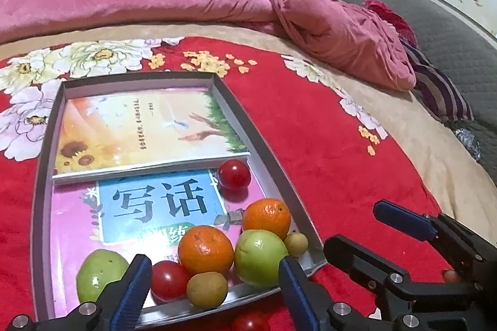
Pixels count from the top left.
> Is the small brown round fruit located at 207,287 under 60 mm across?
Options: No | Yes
Yes
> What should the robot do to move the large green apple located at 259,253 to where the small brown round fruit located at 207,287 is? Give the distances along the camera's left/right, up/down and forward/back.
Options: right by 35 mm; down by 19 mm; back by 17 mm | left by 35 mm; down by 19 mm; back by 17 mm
left by 35 mm; down by 19 mm; back by 17 mm
